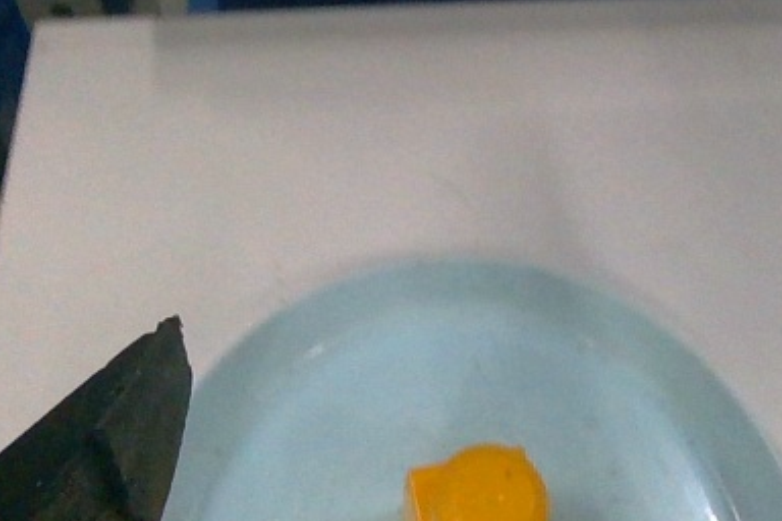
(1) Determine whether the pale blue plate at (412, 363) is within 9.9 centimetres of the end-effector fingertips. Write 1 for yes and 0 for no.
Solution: 0
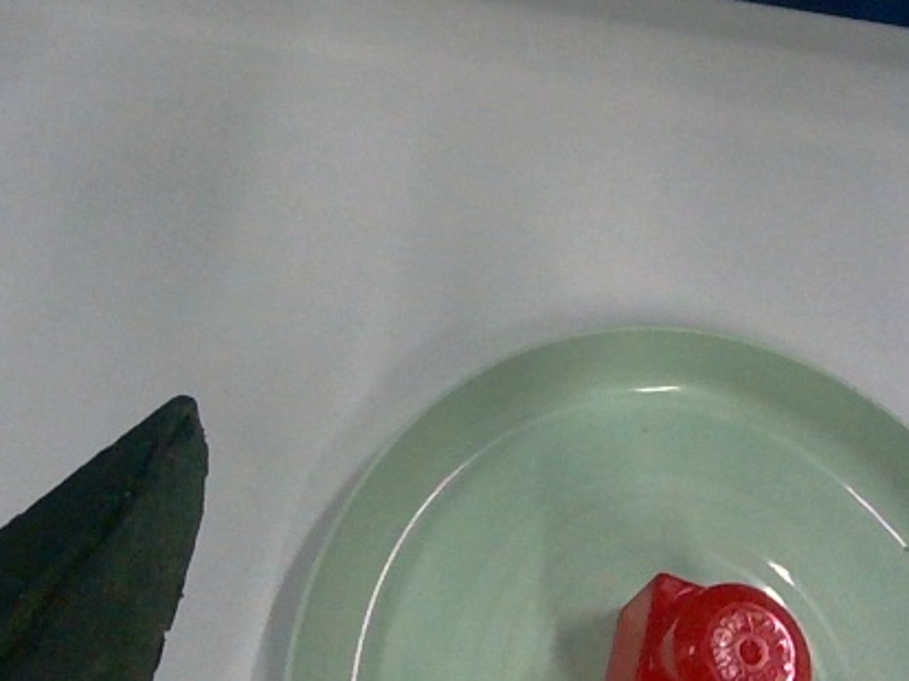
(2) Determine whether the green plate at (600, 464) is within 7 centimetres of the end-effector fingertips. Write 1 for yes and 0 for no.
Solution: 0
